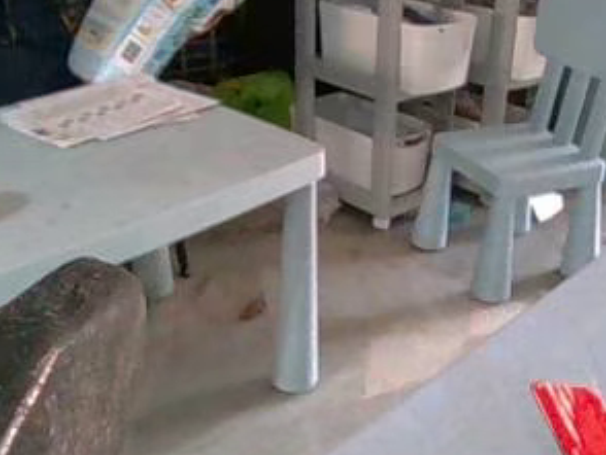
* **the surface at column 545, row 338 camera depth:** 34.7 centimeters
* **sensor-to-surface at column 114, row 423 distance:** 9.2 centimeters
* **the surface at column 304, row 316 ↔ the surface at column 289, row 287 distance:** 6.0 centimeters
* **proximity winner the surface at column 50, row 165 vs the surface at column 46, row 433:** the surface at column 46, row 433
